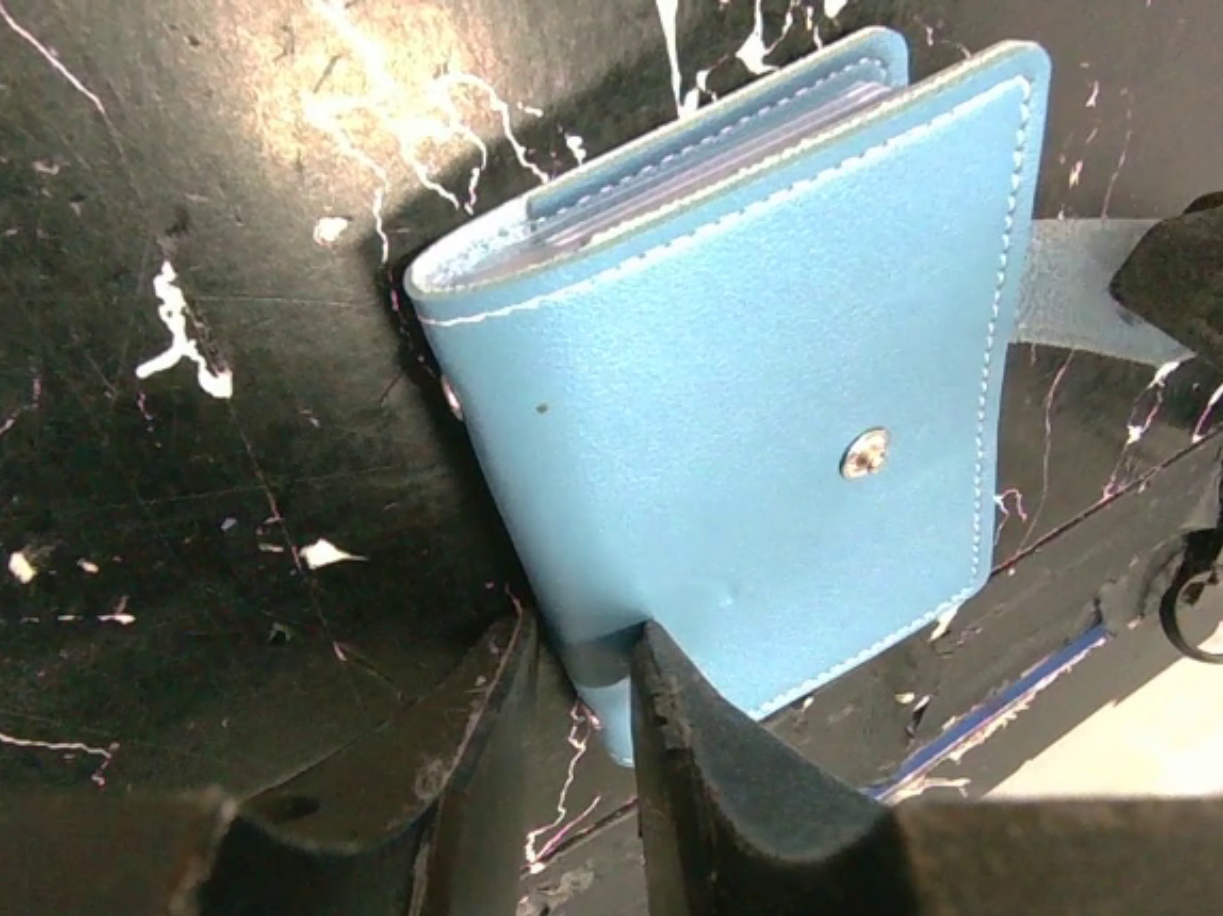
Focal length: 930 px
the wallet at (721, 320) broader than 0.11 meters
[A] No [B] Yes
A

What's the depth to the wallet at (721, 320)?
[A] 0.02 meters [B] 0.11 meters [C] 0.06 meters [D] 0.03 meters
B

